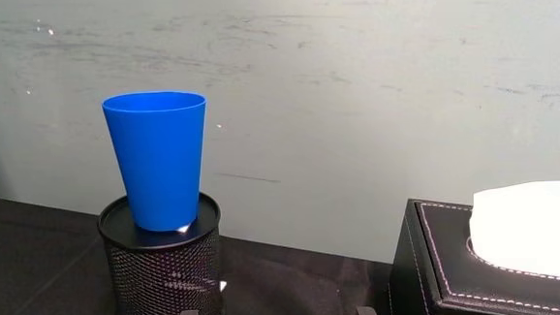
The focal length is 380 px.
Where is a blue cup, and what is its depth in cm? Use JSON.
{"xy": [156, 127], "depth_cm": 21.0}
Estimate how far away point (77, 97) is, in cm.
71.4
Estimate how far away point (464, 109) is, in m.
0.527
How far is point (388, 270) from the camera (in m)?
0.373
